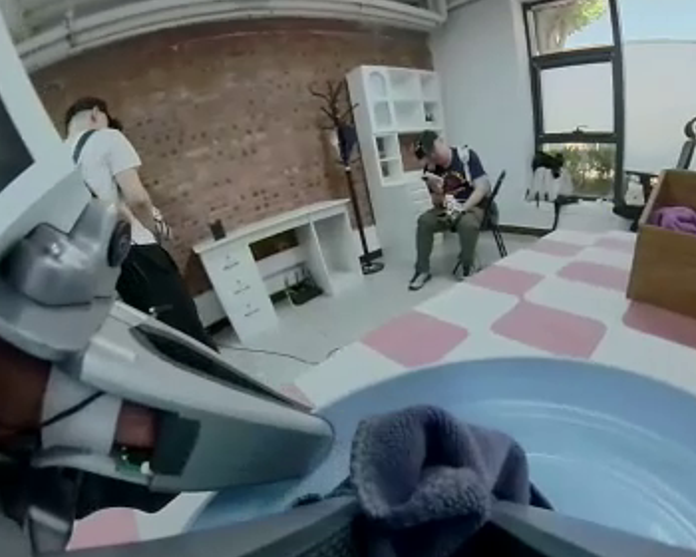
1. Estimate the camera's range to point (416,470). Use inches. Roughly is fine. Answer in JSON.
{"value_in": 3}
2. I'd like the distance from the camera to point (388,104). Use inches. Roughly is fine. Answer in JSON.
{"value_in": 115}
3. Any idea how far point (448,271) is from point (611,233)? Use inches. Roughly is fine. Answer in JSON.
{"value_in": 86}
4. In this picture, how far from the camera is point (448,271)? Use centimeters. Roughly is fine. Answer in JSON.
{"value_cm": 252}
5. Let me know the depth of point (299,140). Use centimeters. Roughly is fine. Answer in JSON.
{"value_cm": 286}
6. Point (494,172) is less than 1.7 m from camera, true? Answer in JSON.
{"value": false}
